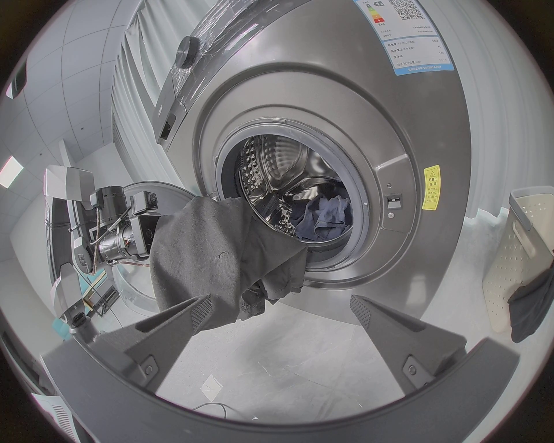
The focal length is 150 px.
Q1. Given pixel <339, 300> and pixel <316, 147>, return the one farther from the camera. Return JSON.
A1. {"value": "pixel <339, 300>"}

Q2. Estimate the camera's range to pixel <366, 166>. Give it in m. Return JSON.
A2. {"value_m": 0.156}

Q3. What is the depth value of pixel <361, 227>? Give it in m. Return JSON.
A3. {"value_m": 0.202}

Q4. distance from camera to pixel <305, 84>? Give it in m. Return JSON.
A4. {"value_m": 0.129}

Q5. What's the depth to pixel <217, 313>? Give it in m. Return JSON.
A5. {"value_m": 0.114}

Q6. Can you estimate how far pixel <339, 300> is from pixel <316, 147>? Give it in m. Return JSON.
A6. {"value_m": 0.368}

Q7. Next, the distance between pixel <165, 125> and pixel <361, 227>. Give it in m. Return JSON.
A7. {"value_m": 0.462}

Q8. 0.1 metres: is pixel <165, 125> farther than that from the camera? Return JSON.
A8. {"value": true}

